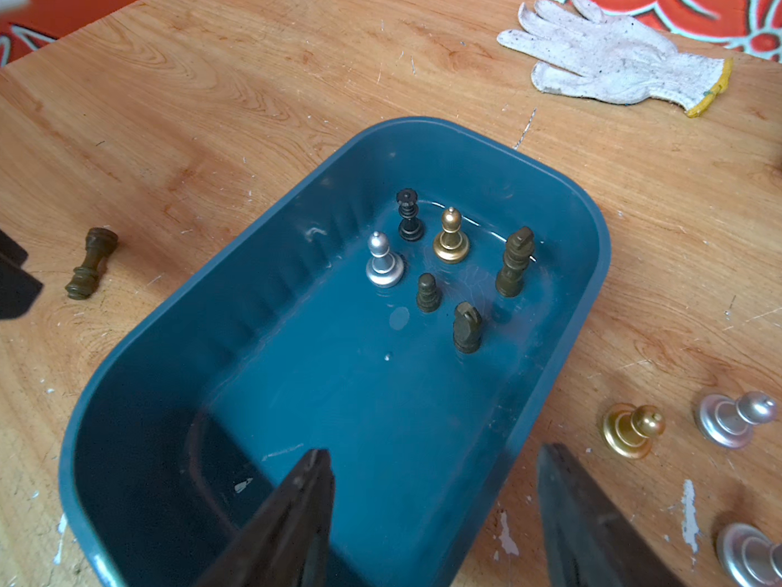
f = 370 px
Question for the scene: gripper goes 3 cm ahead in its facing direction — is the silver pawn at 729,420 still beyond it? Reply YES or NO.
YES
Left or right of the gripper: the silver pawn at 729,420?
right
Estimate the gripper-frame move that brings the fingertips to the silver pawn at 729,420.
right 14.9 cm / down 6.8 cm / forward 7.3 cm
